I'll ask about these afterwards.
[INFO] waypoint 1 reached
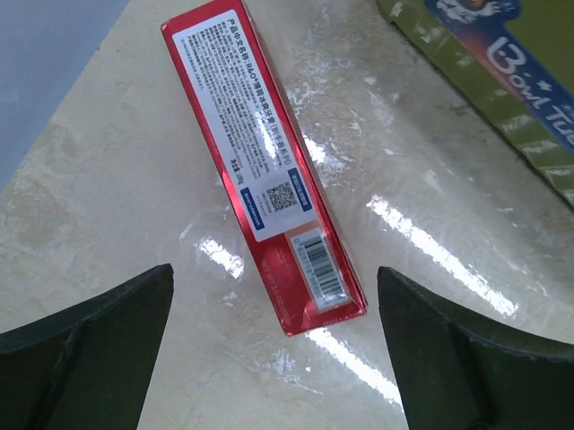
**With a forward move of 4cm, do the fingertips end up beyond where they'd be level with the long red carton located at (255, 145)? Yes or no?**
no

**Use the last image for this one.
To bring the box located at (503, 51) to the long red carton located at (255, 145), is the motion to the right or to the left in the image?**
left

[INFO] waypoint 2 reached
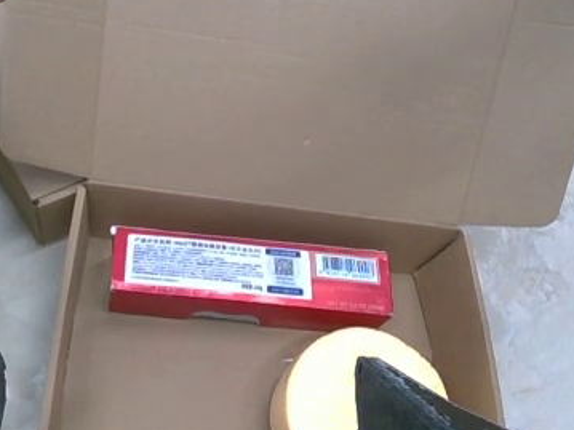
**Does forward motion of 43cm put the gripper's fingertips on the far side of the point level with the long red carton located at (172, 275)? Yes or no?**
yes

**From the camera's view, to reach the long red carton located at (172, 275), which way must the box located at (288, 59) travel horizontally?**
left

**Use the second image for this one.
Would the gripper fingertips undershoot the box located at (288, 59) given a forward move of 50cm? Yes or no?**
no

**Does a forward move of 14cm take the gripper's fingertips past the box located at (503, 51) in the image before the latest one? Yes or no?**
yes

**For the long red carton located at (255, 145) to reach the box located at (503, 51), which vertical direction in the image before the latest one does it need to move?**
up

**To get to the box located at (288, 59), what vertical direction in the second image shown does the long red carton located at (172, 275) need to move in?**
up

